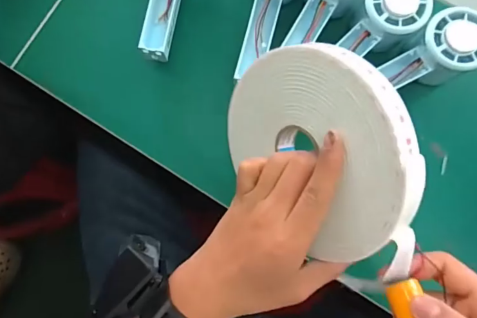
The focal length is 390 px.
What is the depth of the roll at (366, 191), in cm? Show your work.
Edges: (244, 71), (409, 268)
Real size ≈ 18.5 cm
Size in pixels = √((409 - 244)² + (268 - 71)²) = 257 px
Depth = focal length × real size / size in pixels = 390 × 18.5 / 257 = 28.1 cm
